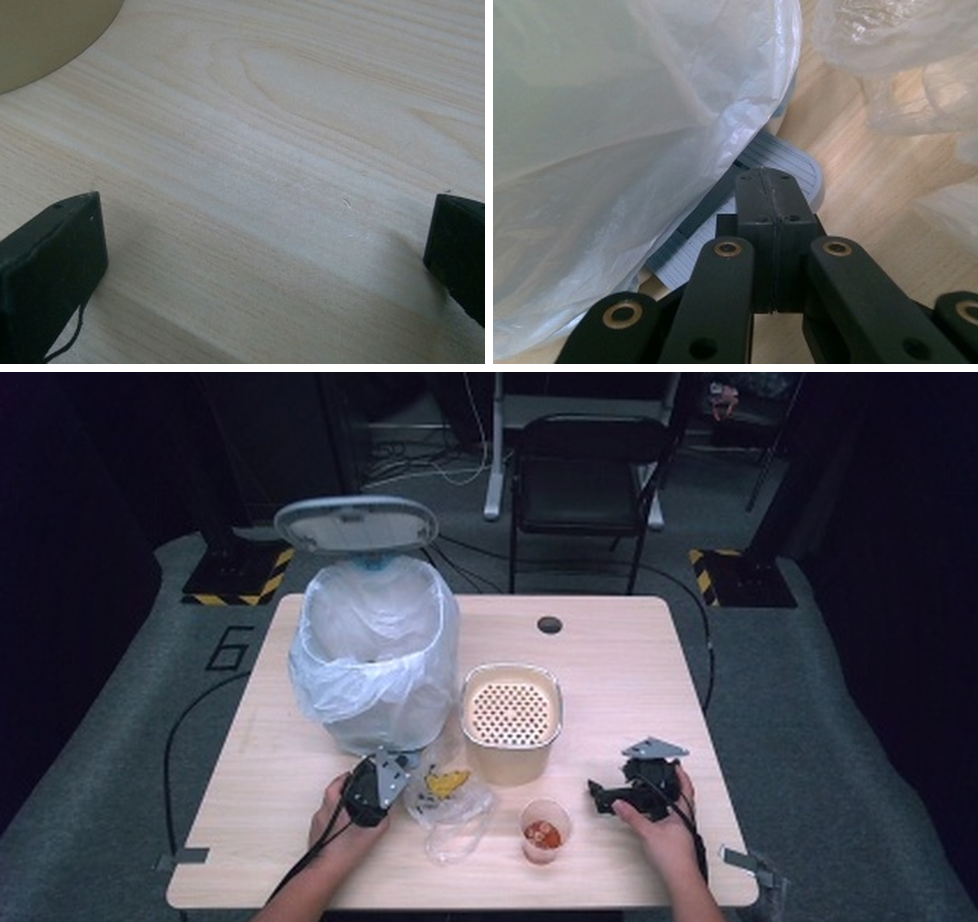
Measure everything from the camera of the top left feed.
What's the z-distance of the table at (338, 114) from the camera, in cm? 12.2 centimetres
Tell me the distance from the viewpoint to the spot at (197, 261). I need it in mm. 97 millimetres
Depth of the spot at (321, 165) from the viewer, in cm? 11.2 centimetres
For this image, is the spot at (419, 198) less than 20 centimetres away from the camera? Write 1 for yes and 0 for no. 1
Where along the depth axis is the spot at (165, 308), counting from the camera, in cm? 9.1 centimetres
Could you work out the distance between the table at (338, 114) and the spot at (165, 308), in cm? 8.8 centimetres
